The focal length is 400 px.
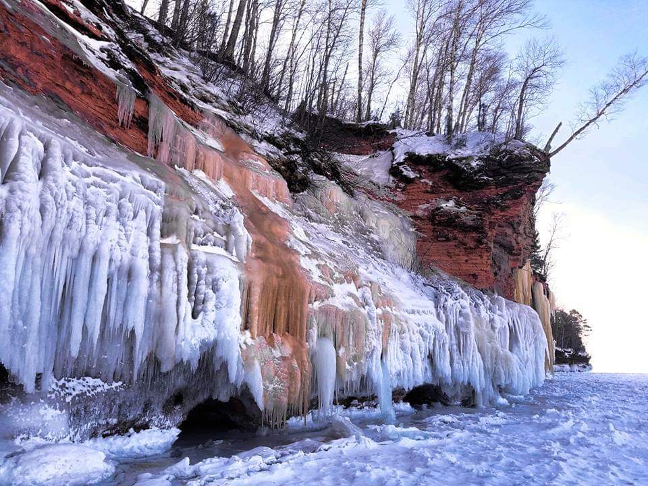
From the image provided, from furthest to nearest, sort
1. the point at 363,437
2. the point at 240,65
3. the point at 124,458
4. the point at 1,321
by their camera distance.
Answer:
1. the point at 240,65
2. the point at 363,437
3. the point at 124,458
4. the point at 1,321

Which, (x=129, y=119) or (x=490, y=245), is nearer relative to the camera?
(x=129, y=119)

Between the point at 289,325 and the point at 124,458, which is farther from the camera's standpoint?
the point at 289,325

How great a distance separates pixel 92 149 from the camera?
4.34 m

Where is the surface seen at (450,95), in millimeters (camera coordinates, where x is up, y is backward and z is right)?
(5401, -14555, 4635)

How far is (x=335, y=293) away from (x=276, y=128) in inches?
218

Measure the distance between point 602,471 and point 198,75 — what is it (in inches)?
406

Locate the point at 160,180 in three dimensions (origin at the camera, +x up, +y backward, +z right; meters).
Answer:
(0.76, -4.85, -2.00)

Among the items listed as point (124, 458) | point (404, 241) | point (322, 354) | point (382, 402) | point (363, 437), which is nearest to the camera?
point (124, 458)

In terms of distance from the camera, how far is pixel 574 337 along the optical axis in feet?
125

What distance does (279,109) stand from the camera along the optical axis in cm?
1258

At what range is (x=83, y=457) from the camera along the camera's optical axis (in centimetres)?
327

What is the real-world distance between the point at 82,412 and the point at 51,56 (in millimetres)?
3925

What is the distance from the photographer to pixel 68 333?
359 centimetres

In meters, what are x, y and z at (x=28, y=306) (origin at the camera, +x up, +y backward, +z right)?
(-0.52, -3.26, -2.42)

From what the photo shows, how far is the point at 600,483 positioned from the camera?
3619mm

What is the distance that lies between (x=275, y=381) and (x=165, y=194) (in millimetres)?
2793

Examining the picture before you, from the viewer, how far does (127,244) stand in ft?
13.4

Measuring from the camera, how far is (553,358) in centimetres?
2259

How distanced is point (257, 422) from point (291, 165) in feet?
19.0

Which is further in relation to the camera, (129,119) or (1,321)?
(129,119)

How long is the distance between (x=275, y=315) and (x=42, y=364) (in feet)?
9.11

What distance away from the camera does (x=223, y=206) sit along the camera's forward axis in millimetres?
5859
